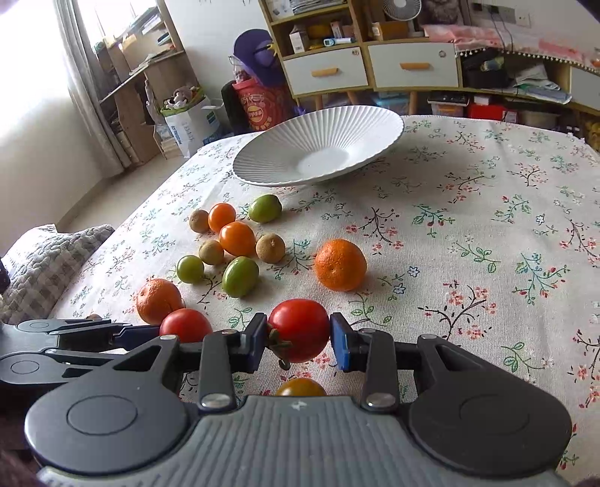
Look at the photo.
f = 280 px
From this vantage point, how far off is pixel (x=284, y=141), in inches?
14.3
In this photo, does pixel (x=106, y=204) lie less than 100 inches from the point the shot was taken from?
Yep.
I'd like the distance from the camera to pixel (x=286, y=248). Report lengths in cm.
24.7
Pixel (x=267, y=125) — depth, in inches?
53.5
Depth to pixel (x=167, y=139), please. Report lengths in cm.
161.7
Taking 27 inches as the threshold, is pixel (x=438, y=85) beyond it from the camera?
Yep.
